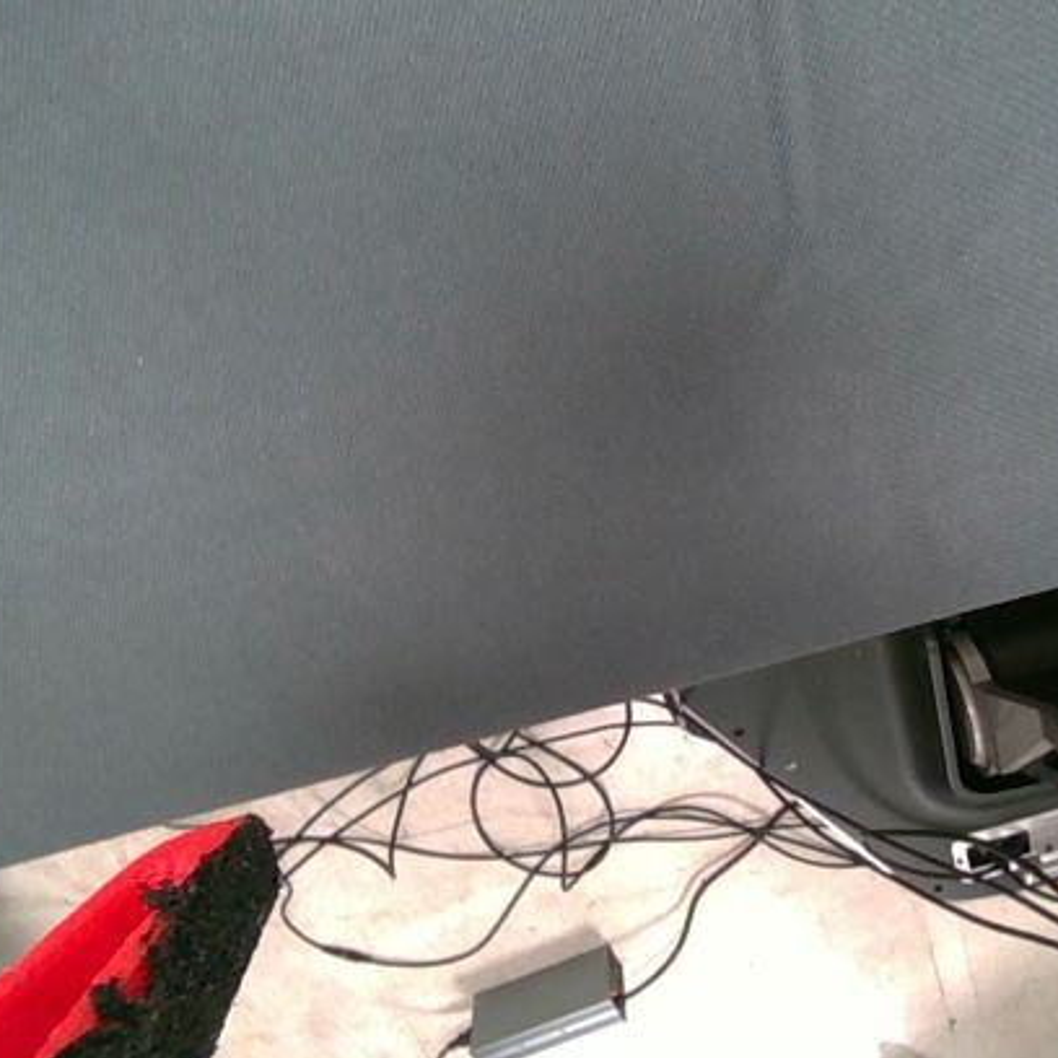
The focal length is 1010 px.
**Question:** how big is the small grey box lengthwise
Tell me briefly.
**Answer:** 0.21 m, roughly.

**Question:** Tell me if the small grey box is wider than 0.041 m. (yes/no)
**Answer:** Yes

